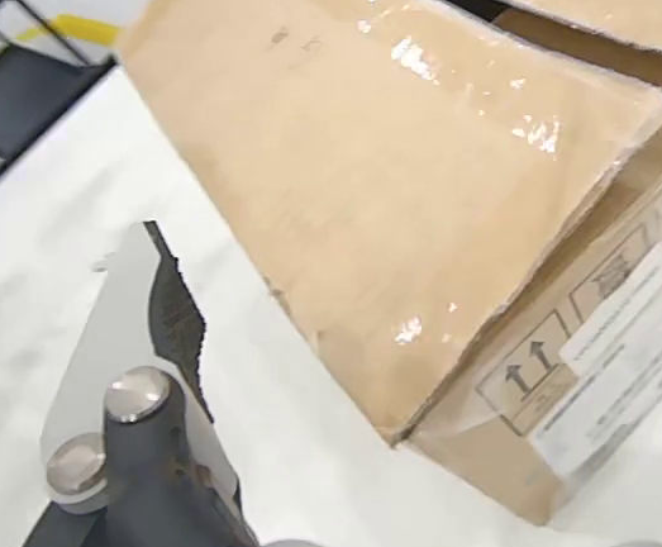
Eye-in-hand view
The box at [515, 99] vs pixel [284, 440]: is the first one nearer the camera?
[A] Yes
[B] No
A
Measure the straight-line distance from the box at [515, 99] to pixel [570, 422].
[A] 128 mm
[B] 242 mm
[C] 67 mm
A
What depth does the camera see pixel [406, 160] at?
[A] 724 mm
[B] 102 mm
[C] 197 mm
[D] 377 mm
C
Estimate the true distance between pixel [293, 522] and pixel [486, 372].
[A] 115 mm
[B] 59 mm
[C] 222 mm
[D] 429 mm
C
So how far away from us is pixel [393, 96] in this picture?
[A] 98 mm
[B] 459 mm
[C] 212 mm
C
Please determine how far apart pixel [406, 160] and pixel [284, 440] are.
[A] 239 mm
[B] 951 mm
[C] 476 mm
A
